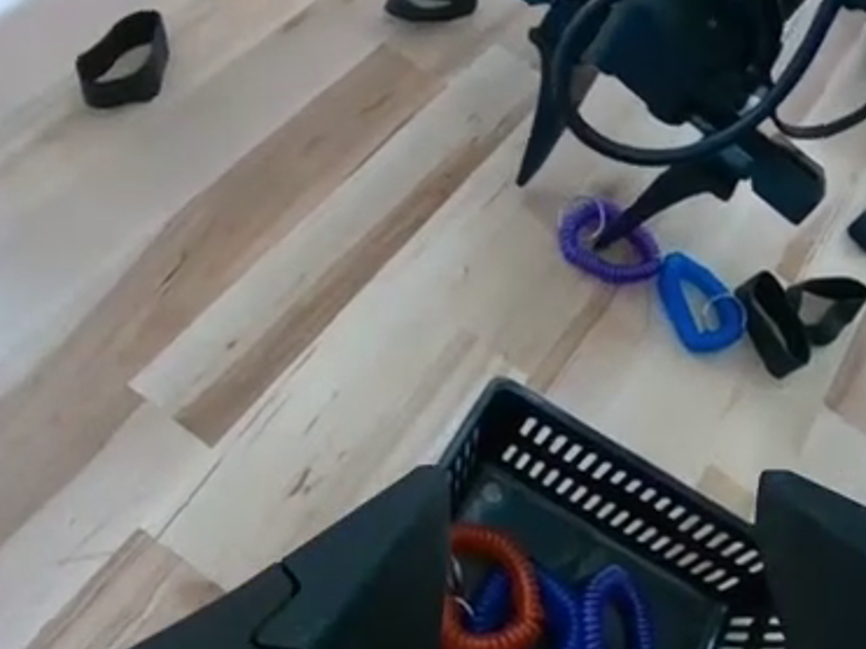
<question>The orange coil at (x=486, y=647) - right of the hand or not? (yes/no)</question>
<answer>No</answer>
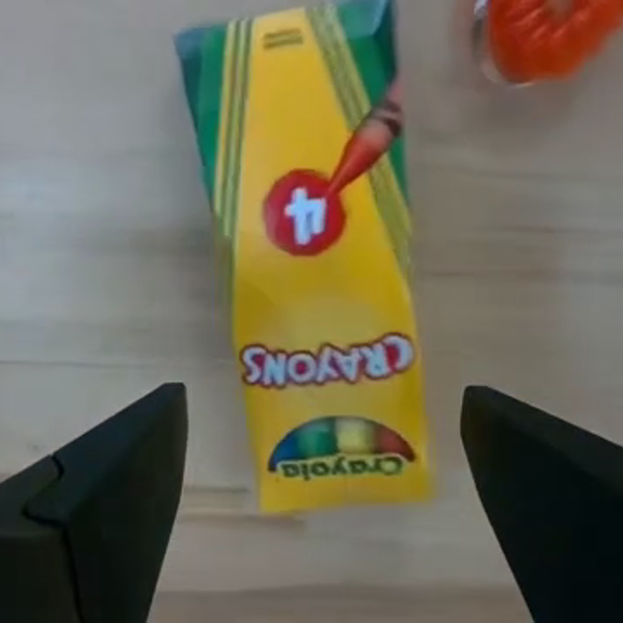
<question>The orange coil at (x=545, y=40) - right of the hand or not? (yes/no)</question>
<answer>Yes</answer>
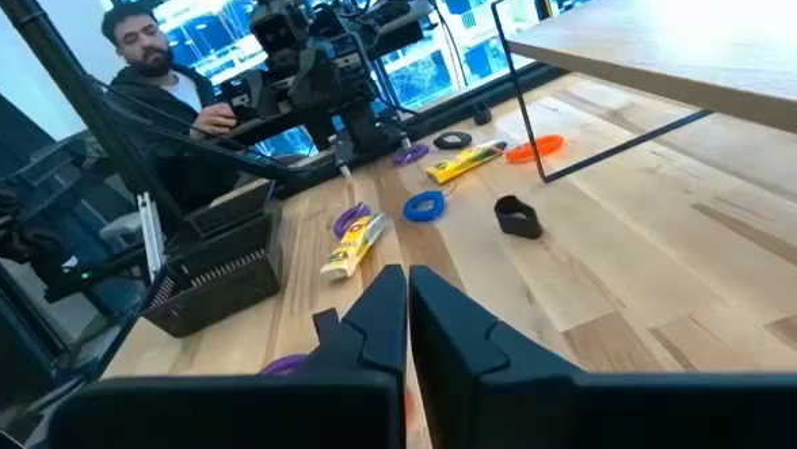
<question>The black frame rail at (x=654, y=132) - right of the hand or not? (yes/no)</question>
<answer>Yes</answer>
